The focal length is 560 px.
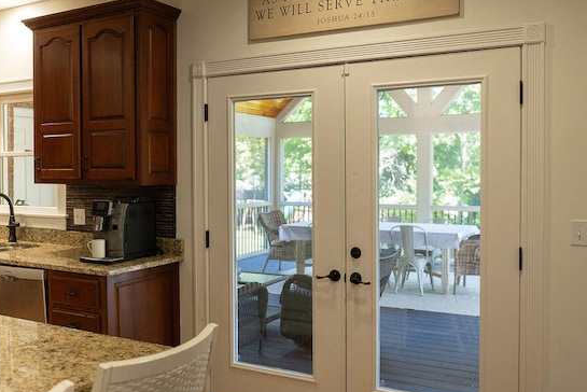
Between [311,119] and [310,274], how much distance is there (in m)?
0.86

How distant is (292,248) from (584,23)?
5.98ft

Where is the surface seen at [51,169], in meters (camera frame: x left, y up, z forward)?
(1.59, 0.17, 3.65)

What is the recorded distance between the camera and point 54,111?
3.59 m

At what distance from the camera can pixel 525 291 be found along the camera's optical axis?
8.54ft

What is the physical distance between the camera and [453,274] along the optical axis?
278cm

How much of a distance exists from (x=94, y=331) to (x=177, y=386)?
2005 millimetres

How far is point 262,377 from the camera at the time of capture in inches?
128

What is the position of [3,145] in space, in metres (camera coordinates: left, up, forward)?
(2.35, 0.41, 4.51)

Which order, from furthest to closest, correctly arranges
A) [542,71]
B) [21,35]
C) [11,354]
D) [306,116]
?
[21,35]
[306,116]
[542,71]
[11,354]

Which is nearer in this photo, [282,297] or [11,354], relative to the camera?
[11,354]

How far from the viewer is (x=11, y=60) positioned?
14.2 feet

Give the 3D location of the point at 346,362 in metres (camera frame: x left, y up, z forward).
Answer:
(-0.28, -0.89, 3.01)

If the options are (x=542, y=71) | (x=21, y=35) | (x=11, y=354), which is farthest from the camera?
(x=21, y=35)

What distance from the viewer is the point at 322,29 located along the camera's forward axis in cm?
300

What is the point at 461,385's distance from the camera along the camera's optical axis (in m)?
2.79

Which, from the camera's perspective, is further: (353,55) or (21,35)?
(21,35)

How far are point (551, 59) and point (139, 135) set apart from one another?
2219 millimetres

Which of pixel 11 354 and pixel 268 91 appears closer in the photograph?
pixel 11 354

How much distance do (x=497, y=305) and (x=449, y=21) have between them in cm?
140

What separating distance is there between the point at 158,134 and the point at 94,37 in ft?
2.33

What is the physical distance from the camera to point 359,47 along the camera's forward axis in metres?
2.91

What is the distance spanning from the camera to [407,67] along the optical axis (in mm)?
2810
